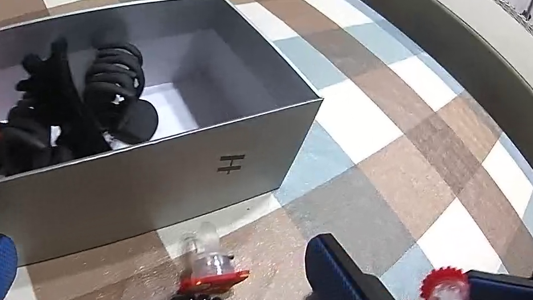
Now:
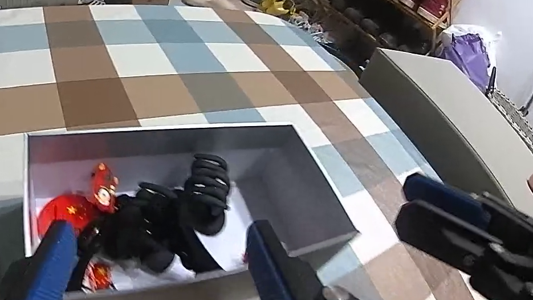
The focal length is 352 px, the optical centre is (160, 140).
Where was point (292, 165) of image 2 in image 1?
[229, 43]
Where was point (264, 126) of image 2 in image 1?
[183, 0]
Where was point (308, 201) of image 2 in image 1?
[255, 80]
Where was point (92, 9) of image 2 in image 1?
out of view
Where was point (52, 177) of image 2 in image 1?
out of view
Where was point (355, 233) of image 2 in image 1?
[319, 101]
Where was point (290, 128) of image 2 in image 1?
out of view
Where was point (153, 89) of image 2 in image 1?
hidden
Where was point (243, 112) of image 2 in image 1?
hidden
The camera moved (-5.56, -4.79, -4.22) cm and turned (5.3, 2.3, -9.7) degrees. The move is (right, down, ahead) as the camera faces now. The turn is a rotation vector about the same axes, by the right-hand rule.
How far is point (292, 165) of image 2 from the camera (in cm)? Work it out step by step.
Same point in image 1: (229, 43)
Lens distortion: too large to triangulate
Depth ≈ 23.8 cm
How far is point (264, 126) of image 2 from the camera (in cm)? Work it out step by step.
Same point in image 1: (183, 0)
Lens distortion: too large to triangulate
Depth ≈ 23.1 cm
